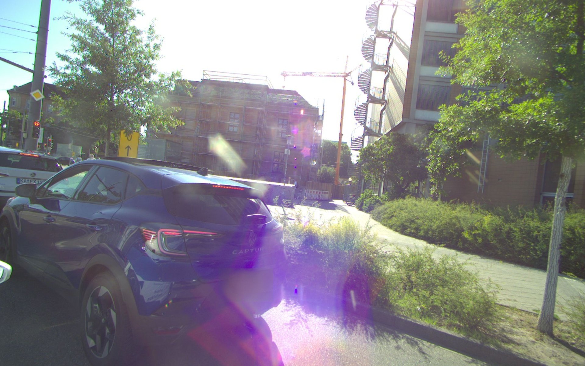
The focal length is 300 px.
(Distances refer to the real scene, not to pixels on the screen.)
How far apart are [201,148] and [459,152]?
105 ft

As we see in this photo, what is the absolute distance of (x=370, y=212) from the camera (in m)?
21.7

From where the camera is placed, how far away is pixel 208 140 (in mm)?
38179

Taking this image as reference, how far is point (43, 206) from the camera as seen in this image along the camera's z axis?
3300mm

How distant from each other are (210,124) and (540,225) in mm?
35673

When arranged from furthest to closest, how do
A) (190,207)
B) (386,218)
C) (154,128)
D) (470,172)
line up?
(470,172), (386,218), (154,128), (190,207)

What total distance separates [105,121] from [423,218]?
11.2m

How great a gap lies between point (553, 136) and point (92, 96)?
35.8 ft

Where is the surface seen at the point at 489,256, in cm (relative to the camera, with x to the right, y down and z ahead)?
(568, 184, 875)

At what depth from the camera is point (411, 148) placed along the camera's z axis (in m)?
21.3

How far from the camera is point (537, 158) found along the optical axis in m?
3.69

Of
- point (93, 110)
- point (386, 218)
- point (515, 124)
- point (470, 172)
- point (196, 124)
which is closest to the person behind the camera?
point (515, 124)

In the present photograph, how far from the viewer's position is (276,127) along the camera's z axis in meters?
38.3

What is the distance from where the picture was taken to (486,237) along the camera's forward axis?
29.9 feet

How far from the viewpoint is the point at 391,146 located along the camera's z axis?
79.1 feet

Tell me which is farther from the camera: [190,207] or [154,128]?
[154,128]

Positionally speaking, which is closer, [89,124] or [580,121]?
[580,121]

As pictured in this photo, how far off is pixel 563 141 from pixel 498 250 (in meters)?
6.19

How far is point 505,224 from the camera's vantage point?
9.18 metres

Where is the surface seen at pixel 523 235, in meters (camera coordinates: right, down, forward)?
(6.49, 1.20, 8.49)

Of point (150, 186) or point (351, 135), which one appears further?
point (351, 135)

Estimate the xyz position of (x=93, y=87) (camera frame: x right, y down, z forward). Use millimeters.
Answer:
(-5923, -2943, 8894)

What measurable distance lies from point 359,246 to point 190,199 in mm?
3805
